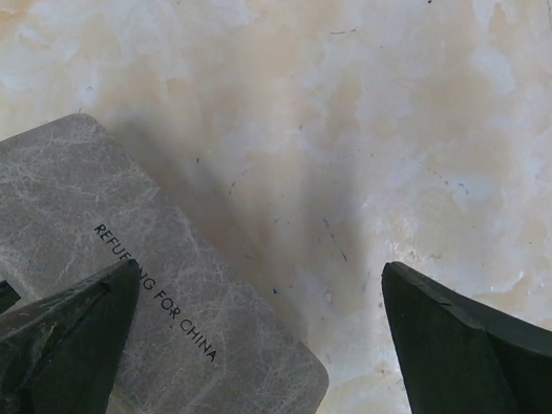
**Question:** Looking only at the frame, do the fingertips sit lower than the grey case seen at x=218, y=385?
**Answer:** no

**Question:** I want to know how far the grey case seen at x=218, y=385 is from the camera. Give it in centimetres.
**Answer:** 14.9

